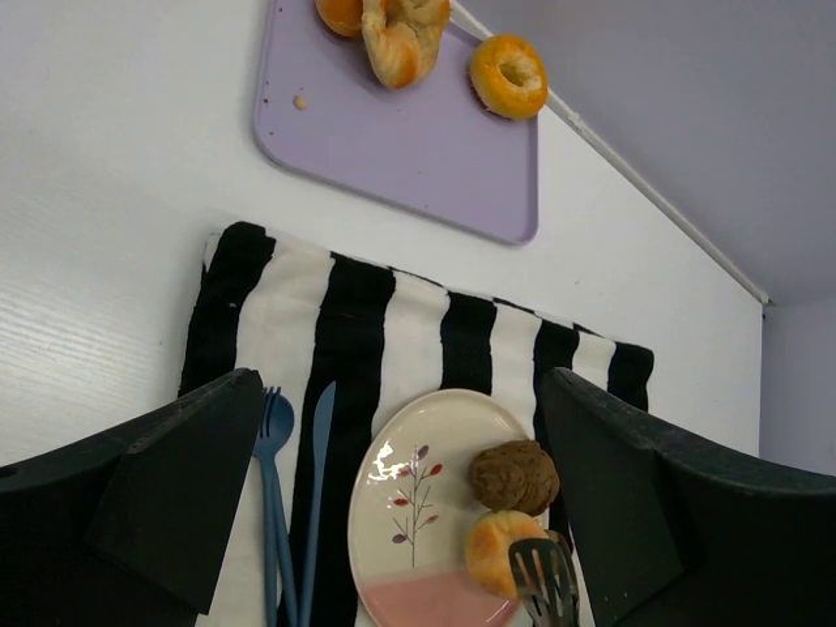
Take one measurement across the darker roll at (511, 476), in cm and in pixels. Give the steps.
True size ~ 5.6 cm
Edges: (501, 444), (524, 513)
Size in pixels = sqrt((524 - 501)**2 + (513 - 444)**2) = 73 px
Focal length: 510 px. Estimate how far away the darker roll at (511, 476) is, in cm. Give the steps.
Distance from the camera = focal length * true size / size in pixels = 510 * 5.6 / 73 = 39.1 cm
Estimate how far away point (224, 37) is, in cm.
39.3
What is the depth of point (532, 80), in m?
0.541
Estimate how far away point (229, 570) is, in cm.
32.4
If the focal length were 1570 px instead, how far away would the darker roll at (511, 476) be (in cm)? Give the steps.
Distance from the camera = focal length * true size / size in pixels = 1570 * 5.6 / 73 = 120.4 cm
